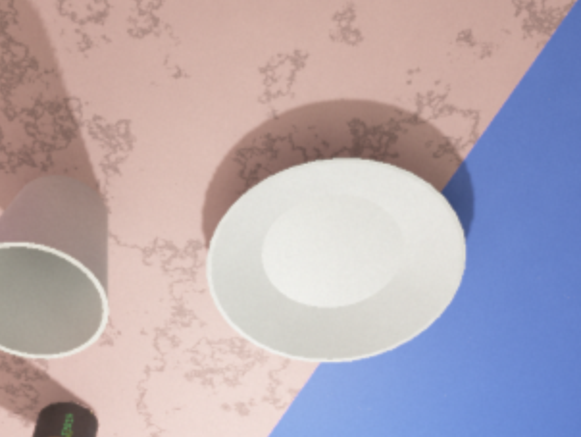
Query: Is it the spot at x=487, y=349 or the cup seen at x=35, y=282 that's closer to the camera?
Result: The cup seen at x=35, y=282.
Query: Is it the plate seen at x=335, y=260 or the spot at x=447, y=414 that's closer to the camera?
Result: The plate seen at x=335, y=260.
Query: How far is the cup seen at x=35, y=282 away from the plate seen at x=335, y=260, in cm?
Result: 21.2 cm.
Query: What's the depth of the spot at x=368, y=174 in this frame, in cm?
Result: 48.1 cm.
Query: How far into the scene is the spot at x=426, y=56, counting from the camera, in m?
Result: 0.458 m.
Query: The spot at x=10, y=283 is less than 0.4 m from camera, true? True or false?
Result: False.
